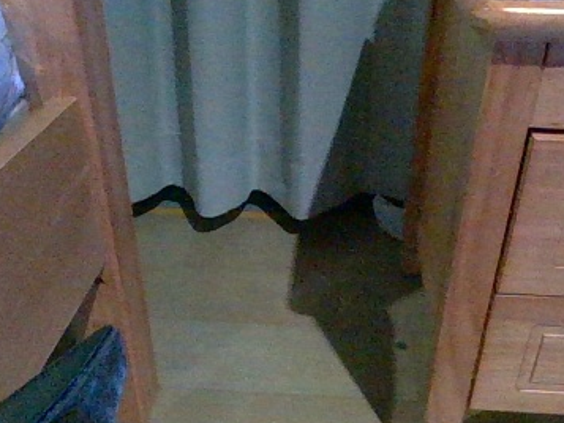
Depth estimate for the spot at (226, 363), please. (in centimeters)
78.5 cm.
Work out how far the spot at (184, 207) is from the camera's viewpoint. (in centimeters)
112.1 cm.
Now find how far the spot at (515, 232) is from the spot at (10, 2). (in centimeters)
40.9 cm.
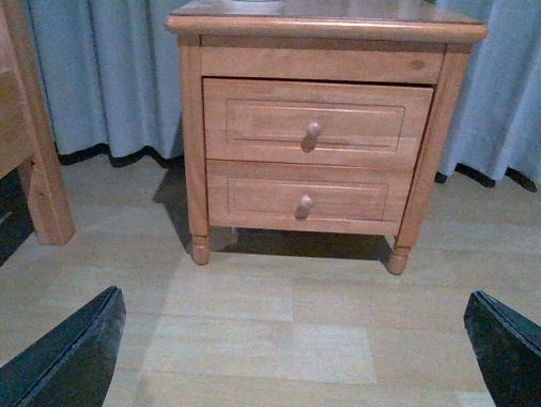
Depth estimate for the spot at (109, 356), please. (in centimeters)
8.9 cm.
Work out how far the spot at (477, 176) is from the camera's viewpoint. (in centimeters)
129.0 cm.
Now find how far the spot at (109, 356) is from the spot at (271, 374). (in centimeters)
61.5 cm.
